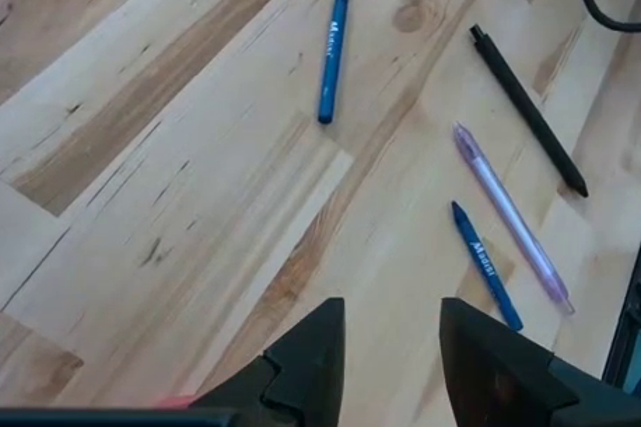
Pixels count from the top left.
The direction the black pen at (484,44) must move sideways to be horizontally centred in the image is left.
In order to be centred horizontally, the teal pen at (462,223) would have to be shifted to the left.
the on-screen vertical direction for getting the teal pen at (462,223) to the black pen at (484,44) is up
